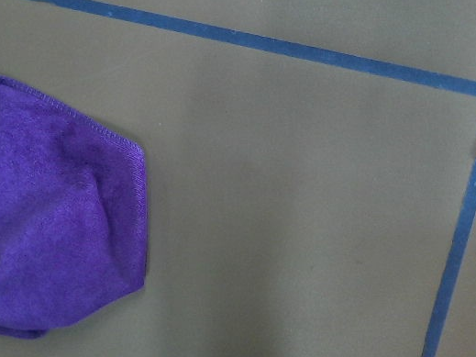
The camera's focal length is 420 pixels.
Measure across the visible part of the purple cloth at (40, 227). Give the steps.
Real size ≈ 19.1 cm
Edge pixels: (29, 338), (55, 99)
Size in the image = √((55 - 29)² + (338 - 99)²) = 240 px
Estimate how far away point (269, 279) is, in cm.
31.7
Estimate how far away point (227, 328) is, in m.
0.323
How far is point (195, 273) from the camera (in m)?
0.325
